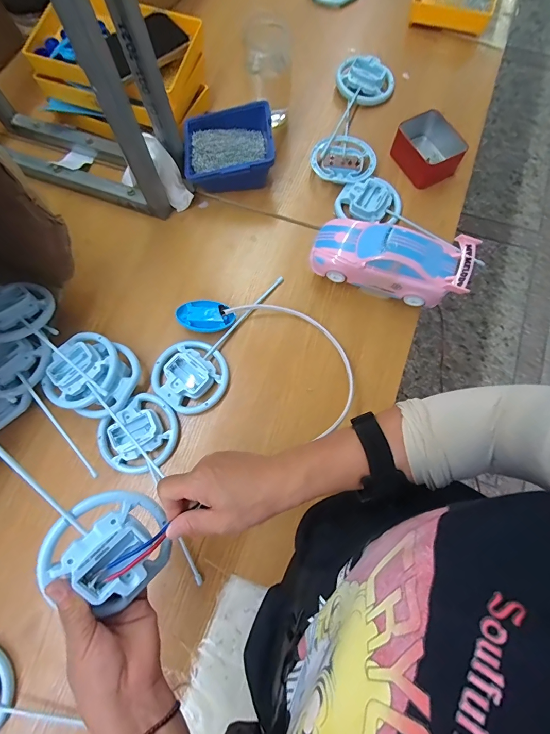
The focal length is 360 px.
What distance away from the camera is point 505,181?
1275mm

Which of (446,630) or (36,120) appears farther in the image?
(36,120)

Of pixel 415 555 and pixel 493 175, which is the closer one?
pixel 415 555

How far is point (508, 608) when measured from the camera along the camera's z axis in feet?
0.417

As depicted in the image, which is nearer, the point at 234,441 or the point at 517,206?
the point at 234,441

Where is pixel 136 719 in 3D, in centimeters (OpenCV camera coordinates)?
(-10.5, 26.7, 26.9)

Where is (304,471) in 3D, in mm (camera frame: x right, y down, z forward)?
(25, 89, 305)

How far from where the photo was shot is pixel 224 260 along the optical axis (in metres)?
0.562

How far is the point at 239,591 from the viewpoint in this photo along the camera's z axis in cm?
43.8

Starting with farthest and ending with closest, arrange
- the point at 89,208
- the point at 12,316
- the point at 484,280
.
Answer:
the point at 484,280 → the point at 89,208 → the point at 12,316

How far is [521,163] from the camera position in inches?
49.83

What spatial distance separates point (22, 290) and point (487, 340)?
131.9cm

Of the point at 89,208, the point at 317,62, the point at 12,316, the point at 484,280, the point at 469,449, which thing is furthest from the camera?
the point at 484,280

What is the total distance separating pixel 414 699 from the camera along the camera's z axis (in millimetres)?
131

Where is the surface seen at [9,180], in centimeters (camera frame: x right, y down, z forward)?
(-29.0, -20.4, 38.7)

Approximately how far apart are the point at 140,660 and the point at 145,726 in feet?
0.132

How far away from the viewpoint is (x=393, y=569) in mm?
160

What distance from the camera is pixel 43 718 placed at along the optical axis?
41.2 cm

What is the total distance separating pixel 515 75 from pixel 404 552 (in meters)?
1.724

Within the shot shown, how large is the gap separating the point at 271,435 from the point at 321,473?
0.585ft

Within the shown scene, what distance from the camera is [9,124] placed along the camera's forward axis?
60.9 cm

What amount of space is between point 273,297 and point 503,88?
4.586ft
